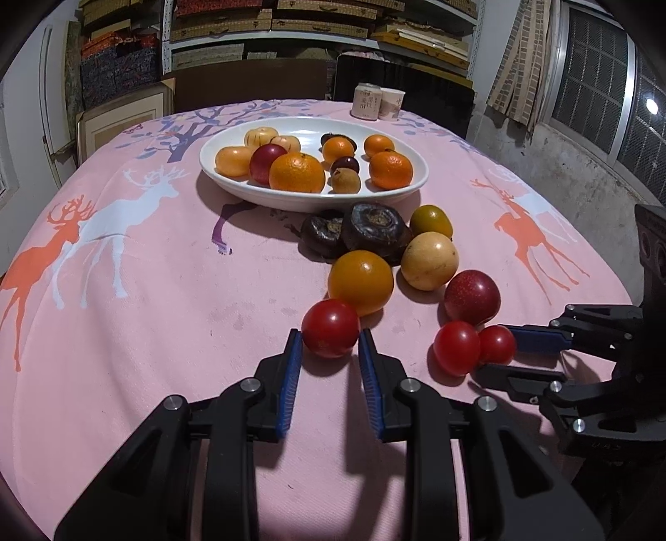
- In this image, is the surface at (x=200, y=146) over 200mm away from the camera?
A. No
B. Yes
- B. Yes
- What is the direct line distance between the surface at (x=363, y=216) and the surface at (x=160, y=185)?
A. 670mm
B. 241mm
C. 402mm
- B. 241mm
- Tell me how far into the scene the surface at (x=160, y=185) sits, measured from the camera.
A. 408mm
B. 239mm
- B. 239mm
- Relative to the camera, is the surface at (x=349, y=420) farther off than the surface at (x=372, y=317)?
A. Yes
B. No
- B. No
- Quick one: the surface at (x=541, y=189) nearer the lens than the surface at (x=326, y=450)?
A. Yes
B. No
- B. No
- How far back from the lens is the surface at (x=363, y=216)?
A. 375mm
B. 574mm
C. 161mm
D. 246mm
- C. 161mm
